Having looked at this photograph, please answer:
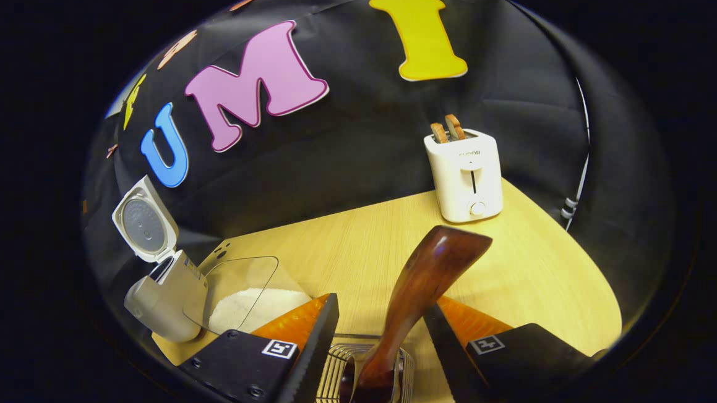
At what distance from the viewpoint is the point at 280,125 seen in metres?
0.416

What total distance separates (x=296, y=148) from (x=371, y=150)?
184 mm

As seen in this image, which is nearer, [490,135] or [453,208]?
[453,208]

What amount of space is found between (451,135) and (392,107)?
0.151m

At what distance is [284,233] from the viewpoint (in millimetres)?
582

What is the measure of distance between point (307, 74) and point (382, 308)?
51.2 cm

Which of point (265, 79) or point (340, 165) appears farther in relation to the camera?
point (340, 165)

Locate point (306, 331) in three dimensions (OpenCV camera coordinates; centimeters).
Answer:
(-3.0, 8.0, 8.4)

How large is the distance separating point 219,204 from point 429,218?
0.660 meters

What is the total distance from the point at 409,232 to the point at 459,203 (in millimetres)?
120

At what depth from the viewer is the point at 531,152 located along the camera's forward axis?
36.1 centimetres

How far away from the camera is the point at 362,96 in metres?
0.380

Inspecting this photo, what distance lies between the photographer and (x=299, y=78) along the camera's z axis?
0.340 metres

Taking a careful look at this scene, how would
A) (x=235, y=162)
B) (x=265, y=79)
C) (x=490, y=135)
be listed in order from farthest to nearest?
(x=235, y=162), (x=490, y=135), (x=265, y=79)

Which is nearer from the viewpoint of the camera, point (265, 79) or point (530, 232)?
point (530, 232)

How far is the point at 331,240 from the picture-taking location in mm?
457

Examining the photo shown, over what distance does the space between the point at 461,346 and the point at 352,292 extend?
250 millimetres

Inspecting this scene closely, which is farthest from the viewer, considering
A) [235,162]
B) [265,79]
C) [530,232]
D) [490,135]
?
[235,162]

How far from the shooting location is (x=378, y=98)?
1.261 ft

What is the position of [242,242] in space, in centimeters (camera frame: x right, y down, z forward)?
(-44.6, 17.0, 65.1)

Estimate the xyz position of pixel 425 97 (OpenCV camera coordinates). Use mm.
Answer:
(146, -271, 379)

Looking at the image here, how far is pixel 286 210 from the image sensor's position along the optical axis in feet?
1.942

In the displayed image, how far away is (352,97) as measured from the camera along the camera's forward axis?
0.384 m
